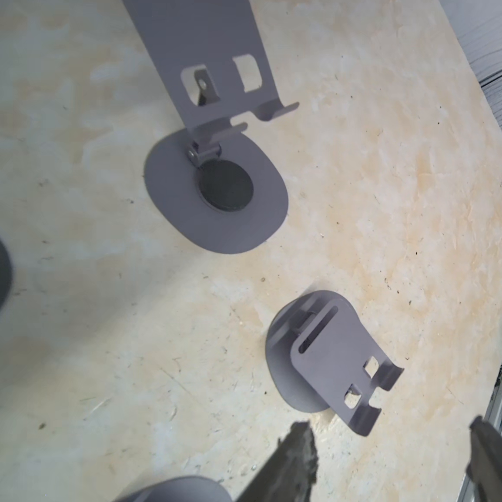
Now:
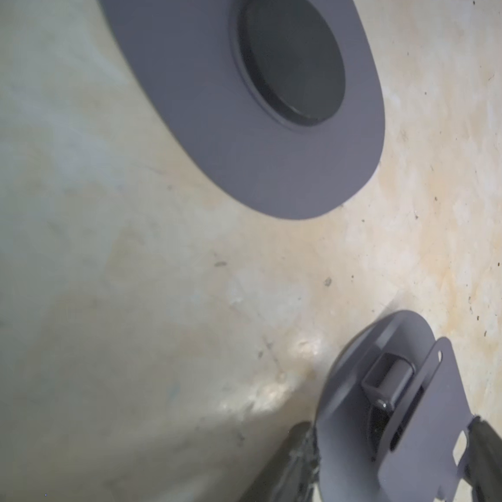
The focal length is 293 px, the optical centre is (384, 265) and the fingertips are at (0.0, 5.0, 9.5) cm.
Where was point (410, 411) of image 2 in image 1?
[315, 336]
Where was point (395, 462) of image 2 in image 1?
[305, 359]
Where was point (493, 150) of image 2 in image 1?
[392, 178]
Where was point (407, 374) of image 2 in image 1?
[314, 319]
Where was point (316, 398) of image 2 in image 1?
[264, 335]
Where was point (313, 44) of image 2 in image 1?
[231, 177]
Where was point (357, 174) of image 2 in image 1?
[272, 224]
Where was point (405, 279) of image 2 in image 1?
[319, 272]
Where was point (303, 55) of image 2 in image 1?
[227, 184]
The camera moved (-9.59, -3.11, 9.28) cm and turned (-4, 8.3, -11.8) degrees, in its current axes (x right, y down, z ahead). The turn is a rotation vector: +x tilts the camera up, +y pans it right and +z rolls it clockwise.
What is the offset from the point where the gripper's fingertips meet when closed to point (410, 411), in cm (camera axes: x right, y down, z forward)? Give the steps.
Same point in image 1: (315, 336)
Lens distortion: small
Without the rotation = (315, 336) rotated by (4, -8.3, 11.8) degrees = (258, 297)
Shift in x = 258 - 410 = -152 px
Pixels from centre = 258 - 384 = -126 px
Depth = (focal length * move right - pixels from centre * move ahead) / shift = (293 * (-9.59) - (-126) * 9.28) / (-152) = (-2809.87 - (-1169.28)) / (-152) = -1640.59 / (-152) = 10.8 cm
Right of the camera ≈ 0.9 cm
Down from the camera ≈ 5.0 cm
Offset = (right, down, depth) - fingertips = (0.9, 5.0, 10.8) - (0.0, 5.0, 9.5) = (0.9, 0.0, 1.3) cm
Between the fingers? maybe
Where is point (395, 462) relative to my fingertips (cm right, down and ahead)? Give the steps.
Same point in image 1: (305, 359)
Lens distortion: small
Without the rotation = (305, 359) rotated by (4, -8.3, 11.8) degrees = (243, 318)
Shift in x = 243 - 395 = -152 px
Pixels from centre = 243 - 384 = -141 px
Depth = (focal length * move right - pixels from centre * move ahead) / shift = (293 * (-9.59) - (-141) * 9.28) / (-152) = (-2809.87 - (-1308.48)) / (-152) = -1501.39 / (-152) = 9.9 cm
Right of the camera ≈ 0.3 cm
Down from the camera ≈ 6.2 cm
Offset = (right, down, depth) - fingertips = (0.3, 6.2, 9.9) - (0.0, 5.0, 9.5) = (0.3, 1.2, 0.4) cm
Between the fingers? maybe
